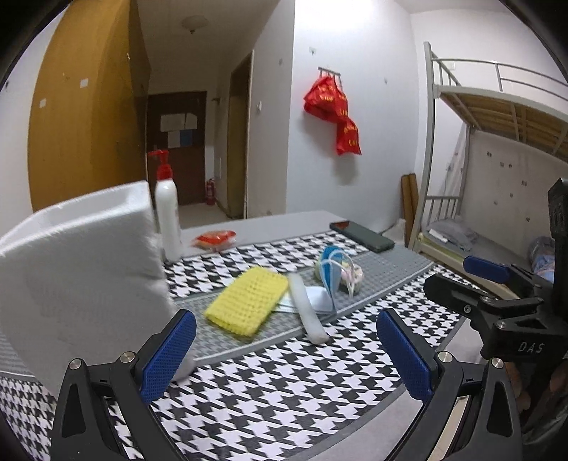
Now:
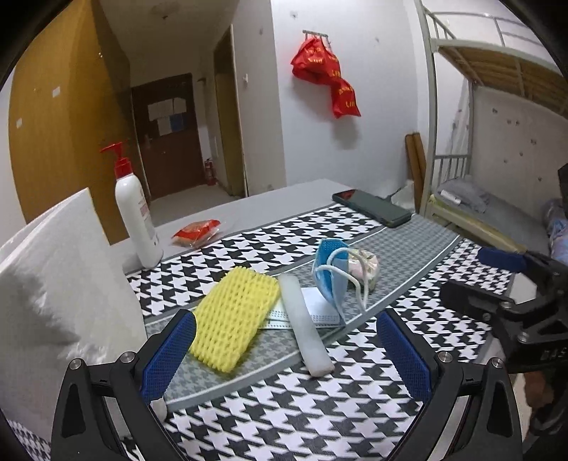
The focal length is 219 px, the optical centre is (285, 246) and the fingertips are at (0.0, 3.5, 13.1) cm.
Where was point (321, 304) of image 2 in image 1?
[319, 297]
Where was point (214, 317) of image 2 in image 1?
[237, 299]
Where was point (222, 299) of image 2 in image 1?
[243, 287]
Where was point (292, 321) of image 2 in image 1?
[297, 306]
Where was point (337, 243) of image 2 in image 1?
[336, 249]
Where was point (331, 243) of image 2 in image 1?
[331, 248]
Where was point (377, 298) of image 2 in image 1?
[361, 298]
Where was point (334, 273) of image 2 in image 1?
[333, 267]
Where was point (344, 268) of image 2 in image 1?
[340, 265]
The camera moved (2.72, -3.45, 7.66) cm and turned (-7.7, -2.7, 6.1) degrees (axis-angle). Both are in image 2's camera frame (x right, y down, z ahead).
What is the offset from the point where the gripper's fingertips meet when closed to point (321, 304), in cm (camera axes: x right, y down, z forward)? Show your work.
Match in image 1: (319, 297)
Lens distortion: small
Without the rotation = (319, 297) rotated by (7.7, 2.7, -6.1) degrees = (332, 263)
Parallax in y = 263 − 304 = -41 px
Pixels from centre = 263 − 246 = 17 px
Depth = (focal length × move down − pixels from centre × move ahead) / parallax = (219 × (-3.45) − 17 × 7.66) / (-41) = (-755.55 − 130.22) / (-41) = -885.77 / (-41) = 21.6 cm
Right of the camera ≈ 3.7 cm
Down from the camera ≈ 5.8 cm
Offset = (right, down, depth) − fingertips = (3.7, 5.8, 21.6) − (0.0, 3.5, 13.1) = (3.7, 2.3, 8.5) cm
Between the fingers? no
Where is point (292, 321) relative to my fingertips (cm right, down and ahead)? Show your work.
Match in image 1: (297, 306)
Lens distortion: small
Without the rotation = (297, 306) rotated by (7.7, 2.7, -6.1) degrees = (312, 273)
Parallax in y = 273 − 321 = -48 px
Pixels from centre = 273 − 246 = 27 px
Depth = (focal length × move down − pixels from centre × move ahead) / parallax = (219 × (-3.45) − 27 × 7.66) / (-48) = (-755.55 − 206.82) / (-48) = -962.37 / (-48) = 20.0 cm
Right of the camera ≈ 0.7 cm
Down from the camera ≈ 7.2 cm
Offset = (right, down, depth) − fingertips = (0.7, 7.2, 20.0) − (0.0, 3.5, 13.1) = (0.7, 3.7, 6.9) cm
Between the fingers? no
